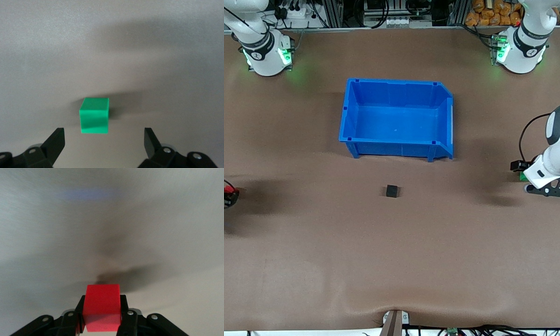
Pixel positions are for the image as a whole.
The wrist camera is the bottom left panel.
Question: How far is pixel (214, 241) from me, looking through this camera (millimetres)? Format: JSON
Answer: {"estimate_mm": 131}

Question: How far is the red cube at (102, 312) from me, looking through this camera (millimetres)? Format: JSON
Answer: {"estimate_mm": 121}

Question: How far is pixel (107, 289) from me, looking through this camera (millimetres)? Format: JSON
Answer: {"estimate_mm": 142}

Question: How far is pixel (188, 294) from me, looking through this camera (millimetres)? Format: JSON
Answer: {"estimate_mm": 179}

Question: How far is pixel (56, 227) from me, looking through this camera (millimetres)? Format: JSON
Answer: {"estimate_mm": 121}

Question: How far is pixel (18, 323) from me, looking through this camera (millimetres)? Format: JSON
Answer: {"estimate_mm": 218}

